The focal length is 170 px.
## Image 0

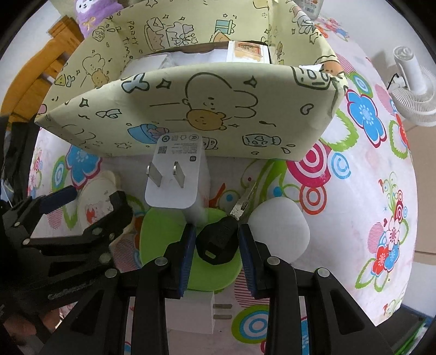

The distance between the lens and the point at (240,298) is 12.7cm.
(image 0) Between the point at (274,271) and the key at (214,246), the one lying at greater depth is the key at (214,246).
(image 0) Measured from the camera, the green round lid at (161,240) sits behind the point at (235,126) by 5.2cm.
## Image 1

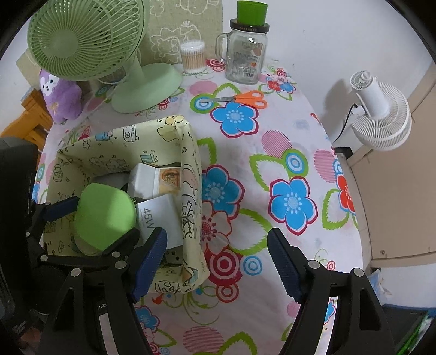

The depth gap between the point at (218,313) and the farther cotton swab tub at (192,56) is 10.4cm.
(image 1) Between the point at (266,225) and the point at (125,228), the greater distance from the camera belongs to the point at (266,225).
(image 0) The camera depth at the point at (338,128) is 13.9cm.
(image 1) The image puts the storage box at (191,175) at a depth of 13.6cm.
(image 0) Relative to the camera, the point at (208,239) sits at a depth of 11.6cm.
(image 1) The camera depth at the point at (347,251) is 19.4cm.
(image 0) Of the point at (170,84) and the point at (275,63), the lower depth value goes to the point at (170,84).
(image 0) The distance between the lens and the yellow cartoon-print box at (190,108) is 6.7cm.
